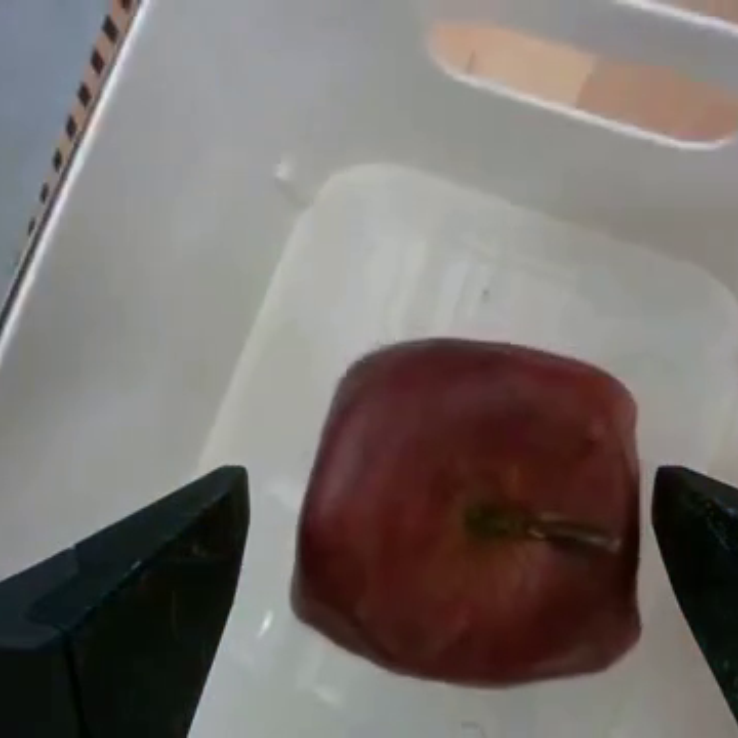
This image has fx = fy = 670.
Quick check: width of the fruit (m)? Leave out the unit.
0.050
